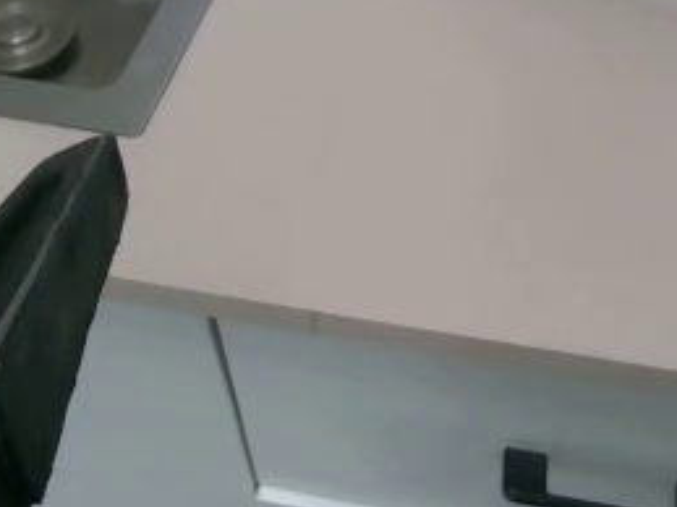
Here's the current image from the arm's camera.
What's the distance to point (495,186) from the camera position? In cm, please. 35
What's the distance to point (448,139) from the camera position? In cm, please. 36
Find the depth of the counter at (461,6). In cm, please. 41
